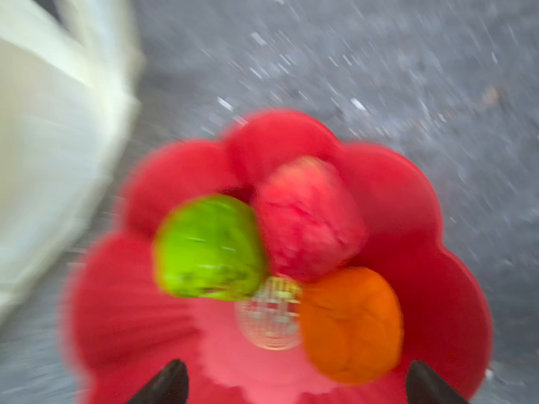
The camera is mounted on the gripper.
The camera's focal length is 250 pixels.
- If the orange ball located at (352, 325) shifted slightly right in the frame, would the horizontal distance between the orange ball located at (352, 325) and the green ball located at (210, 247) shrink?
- no
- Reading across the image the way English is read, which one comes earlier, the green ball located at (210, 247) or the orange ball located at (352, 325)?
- the green ball
